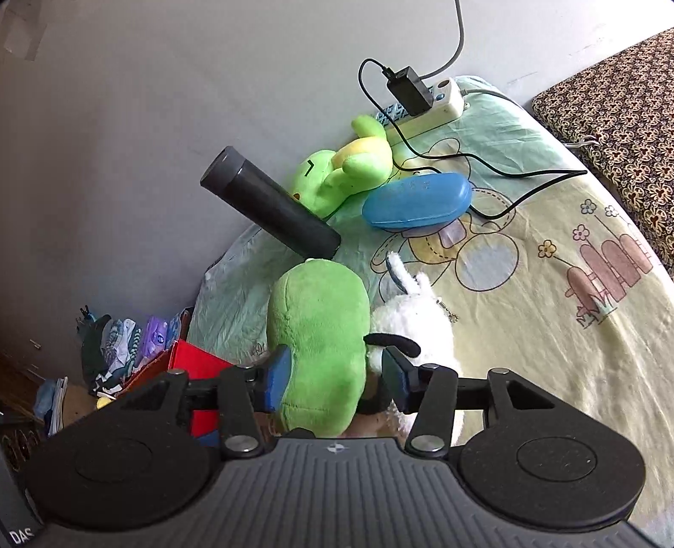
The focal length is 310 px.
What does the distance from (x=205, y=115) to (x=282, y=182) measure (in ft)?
0.725

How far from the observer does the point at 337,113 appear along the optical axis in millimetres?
553

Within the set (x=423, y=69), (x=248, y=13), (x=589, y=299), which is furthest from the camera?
(x=423, y=69)

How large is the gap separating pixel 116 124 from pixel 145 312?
27.07 inches

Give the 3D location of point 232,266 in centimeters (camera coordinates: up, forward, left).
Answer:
(1.6, 69.0, 23.5)

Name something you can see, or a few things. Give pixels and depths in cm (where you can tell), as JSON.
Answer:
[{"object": "patterned cushion", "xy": [613, 102]}, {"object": "black flask", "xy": [273, 205], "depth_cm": 38.9}, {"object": "blue case", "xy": [417, 200], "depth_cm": 34.9}, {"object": "red box", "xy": [196, 367], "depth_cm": 34.7}, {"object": "power strip", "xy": [437, 115], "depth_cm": 41.8}, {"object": "bed sheet", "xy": [528, 337], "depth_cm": 21.7}]

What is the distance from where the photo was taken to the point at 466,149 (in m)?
0.372

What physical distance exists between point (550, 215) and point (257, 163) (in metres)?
0.555

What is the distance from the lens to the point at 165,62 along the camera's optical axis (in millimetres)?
433

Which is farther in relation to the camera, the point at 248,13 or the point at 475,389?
the point at 248,13

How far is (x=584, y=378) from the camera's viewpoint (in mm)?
168

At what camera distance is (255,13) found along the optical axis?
39.5 cm

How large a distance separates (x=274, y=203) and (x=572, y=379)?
1.208 ft

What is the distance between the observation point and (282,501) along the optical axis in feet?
0.138

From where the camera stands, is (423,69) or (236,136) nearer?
(423,69)

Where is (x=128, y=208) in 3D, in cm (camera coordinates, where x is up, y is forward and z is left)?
(16.5, 66.7, 52.7)

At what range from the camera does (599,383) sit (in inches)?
6.19

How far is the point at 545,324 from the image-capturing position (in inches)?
8.30
